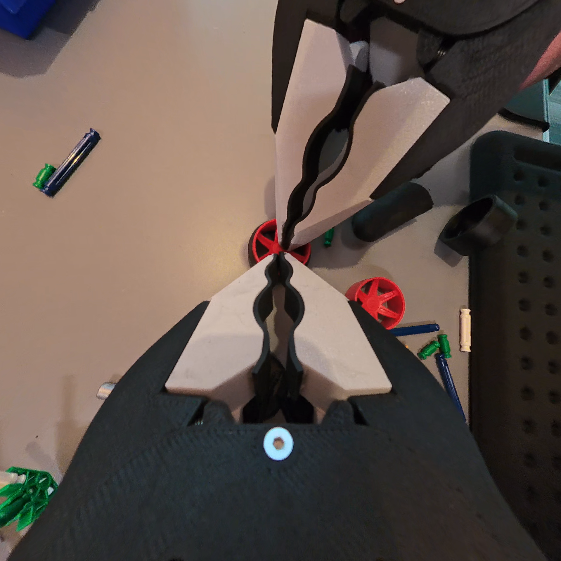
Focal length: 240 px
The distance from the camera to pixel column 401, row 255 comes out to 7.6 inches.
Straight-line distance, pixel column 165, row 248 to pixel column 37, row 256: 3.1 inches.
The camera is separated from pixel column 240, row 249 by 6.8 inches.
The camera sees pixel column 165, row 248 at a depth of 6.5 inches.
distance from pixel column 349, row 65 to pixel column 413, row 35 is roughly 0.9 inches
Pixel column 95, row 113 appears at a camera distance of 6.7 inches.
